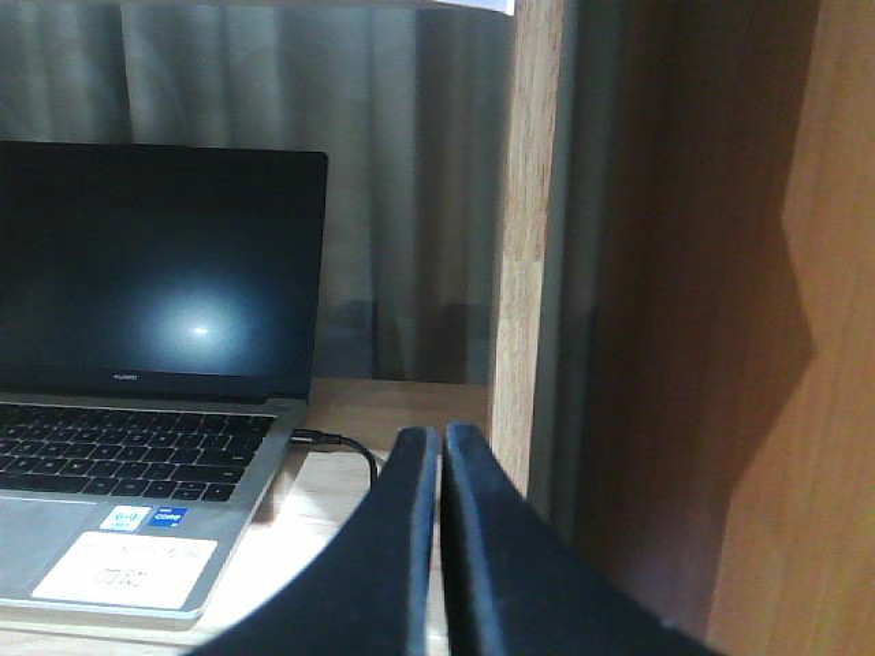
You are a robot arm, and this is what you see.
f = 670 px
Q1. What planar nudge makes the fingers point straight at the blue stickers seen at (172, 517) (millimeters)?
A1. Left 157 mm / down 193 mm.

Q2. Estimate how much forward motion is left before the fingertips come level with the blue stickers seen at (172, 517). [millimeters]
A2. 234 mm.

